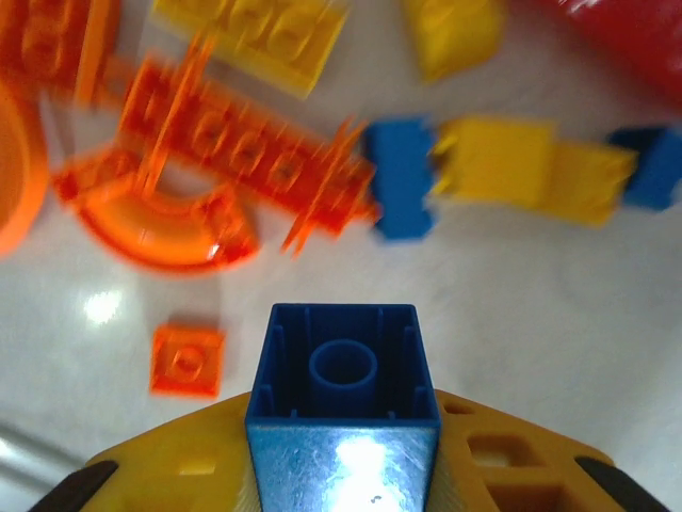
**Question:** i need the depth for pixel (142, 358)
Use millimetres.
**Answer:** 204 millimetres, roughly.

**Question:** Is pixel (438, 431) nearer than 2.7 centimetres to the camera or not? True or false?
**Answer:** False

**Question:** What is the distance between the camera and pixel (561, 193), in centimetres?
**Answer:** That's 17.4 centimetres.

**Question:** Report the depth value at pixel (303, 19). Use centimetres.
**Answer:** Looks like 15.6 centimetres.

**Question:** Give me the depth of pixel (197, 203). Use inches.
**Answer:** Roughly 6.8 inches.

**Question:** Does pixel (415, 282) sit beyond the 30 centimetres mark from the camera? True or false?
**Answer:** False

